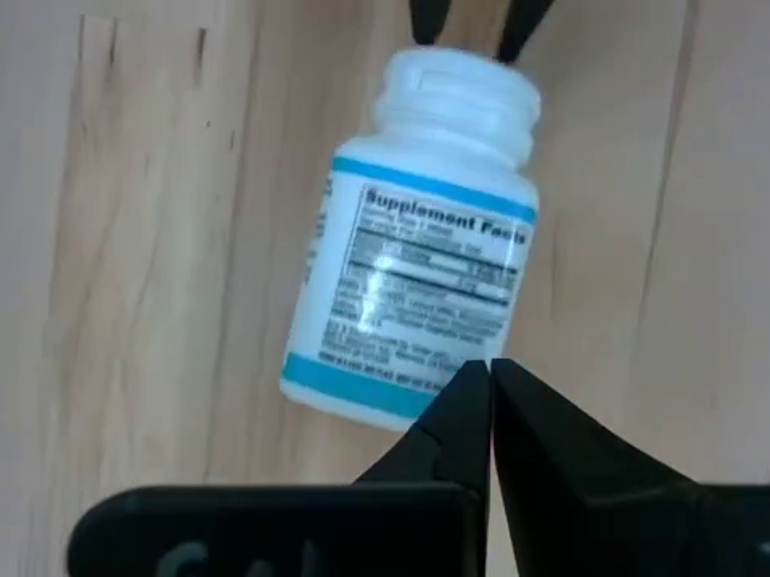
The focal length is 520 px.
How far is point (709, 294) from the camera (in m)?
0.15
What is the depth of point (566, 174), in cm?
14.9
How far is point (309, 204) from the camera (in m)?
0.15
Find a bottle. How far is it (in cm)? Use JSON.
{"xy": [428, 209], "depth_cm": 10.9}
